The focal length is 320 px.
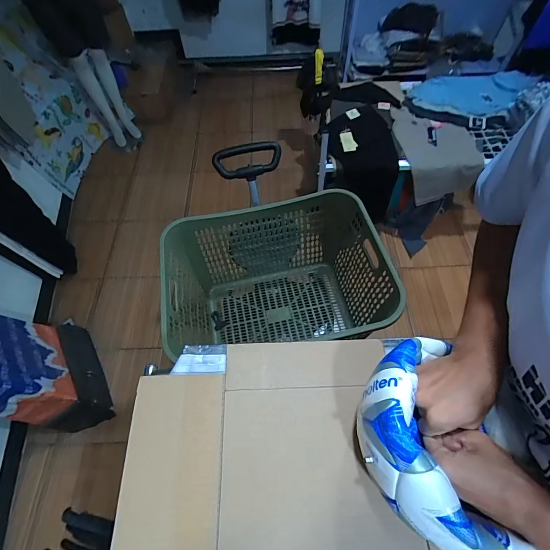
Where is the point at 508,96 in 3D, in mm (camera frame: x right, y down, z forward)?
(1129, -865, 1527)

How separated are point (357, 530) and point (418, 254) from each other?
1.575 meters

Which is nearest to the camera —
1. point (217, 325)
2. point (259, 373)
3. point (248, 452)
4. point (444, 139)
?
point (248, 452)

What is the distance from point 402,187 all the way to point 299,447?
1.485m

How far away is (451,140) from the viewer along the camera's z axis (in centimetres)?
149.1

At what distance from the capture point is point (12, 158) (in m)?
1.588

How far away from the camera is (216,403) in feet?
1.512

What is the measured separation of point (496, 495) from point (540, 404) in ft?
0.350

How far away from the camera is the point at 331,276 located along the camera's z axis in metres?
1.107

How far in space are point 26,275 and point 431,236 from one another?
2131 mm

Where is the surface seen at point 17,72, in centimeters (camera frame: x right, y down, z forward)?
(-137.5, -108.4, 168.7)

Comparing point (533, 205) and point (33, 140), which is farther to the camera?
point (33, 140)

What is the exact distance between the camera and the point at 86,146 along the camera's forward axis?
6.867 feet

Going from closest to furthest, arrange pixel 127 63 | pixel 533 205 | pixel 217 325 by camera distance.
1. pixel 533 205
2. pixel 217 325
3. pixel 127 63

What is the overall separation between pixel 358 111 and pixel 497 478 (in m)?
1.574

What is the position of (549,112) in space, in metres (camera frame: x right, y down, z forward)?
(0.211, -0.125, 0.243)

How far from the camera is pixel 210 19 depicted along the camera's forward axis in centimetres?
215.1

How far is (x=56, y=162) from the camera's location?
188.2 centimetres

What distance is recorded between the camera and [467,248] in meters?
1.748

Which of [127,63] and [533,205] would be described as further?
[127,63]

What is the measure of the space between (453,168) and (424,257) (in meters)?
0.503

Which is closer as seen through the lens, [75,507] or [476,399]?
[476,399]

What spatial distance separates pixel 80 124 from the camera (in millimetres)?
2023
